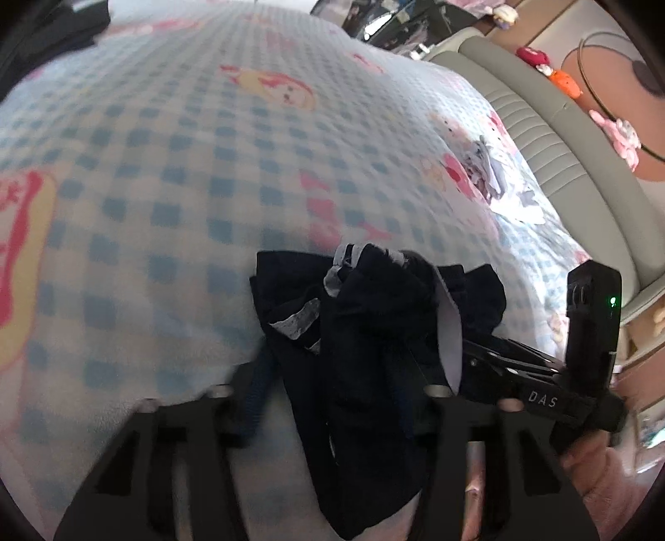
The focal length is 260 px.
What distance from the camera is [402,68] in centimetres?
70.8

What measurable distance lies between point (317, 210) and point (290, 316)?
0.074 metres

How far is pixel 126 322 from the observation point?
0.247ft

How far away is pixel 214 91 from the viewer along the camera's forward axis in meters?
0.173

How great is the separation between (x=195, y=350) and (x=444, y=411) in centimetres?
8.9

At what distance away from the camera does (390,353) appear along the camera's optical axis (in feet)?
0.325

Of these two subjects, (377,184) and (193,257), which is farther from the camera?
(377,184)

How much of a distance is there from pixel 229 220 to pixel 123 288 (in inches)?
2.45

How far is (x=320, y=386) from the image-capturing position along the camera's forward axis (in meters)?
0.101

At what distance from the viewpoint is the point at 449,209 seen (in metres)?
0.268

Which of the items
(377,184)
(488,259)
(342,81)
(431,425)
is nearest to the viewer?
(431,425)

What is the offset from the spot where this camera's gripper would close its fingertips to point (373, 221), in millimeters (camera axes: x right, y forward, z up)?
(33, 46, 73)

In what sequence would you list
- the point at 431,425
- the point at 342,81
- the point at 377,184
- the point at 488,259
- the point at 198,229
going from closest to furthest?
the point at 431,425
the point at 198,229
the point at 377,184
the point at 488,259
the point at 342,81

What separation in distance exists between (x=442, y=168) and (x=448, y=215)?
140 millimetres

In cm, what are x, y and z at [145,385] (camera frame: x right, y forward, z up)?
(-6.5, 6.9, -4.0)

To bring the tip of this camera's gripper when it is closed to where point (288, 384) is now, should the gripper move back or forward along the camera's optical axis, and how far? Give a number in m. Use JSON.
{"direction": "back", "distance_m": 0.033}

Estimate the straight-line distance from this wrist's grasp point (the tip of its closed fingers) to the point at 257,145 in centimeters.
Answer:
13.7

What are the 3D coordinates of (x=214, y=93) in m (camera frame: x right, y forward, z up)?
(-0.102, 0.172, 0.165)

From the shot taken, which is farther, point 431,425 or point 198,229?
point 198,229

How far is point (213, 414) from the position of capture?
64 mm

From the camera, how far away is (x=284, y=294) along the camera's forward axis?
0.114 meters

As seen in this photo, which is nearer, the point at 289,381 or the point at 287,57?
the point at 289,381

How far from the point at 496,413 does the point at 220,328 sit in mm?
106

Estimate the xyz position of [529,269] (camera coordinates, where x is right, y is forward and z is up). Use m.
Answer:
(0.343, 0.333, 0.011)

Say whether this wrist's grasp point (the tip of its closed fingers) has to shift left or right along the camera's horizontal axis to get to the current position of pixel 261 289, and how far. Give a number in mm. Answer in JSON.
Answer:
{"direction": "left", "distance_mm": 28}

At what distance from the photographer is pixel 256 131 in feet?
0.546

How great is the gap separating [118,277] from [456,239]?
0.889ft
